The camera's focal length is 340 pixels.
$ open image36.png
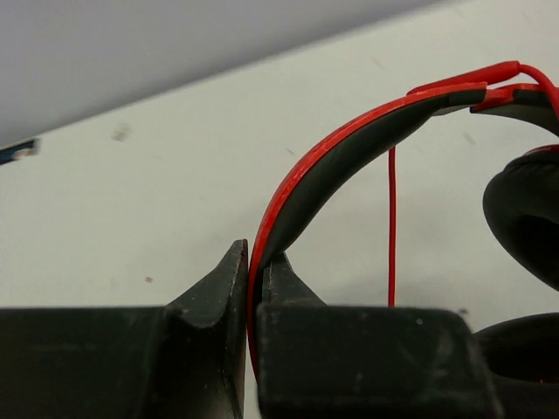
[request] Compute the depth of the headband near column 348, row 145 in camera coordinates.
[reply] 117 mm
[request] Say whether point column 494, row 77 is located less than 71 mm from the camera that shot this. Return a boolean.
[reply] false
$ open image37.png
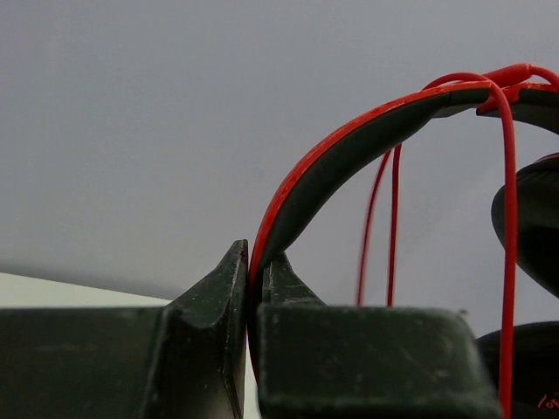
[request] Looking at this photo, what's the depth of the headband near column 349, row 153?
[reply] 120 mm
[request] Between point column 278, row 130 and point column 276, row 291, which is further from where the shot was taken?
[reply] point column 278, row 130
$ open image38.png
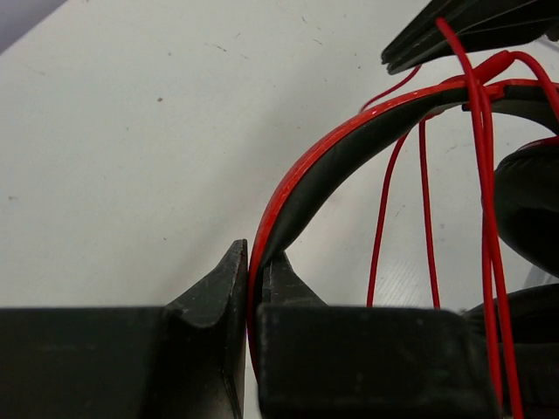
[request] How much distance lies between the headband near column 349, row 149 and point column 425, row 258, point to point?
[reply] 310 mm
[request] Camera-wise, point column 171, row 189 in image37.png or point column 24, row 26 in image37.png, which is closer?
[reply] point column 24, row 26 in image37.png
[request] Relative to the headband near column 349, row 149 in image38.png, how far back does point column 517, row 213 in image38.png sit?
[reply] 30 mm
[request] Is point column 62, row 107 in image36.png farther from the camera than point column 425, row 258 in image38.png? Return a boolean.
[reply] true
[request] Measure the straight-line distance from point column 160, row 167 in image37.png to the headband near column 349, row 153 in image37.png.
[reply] 489 mm
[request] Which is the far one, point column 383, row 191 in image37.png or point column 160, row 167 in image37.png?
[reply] point column 383, row 191 in image37.png
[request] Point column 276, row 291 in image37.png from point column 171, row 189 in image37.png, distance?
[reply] 531 mm
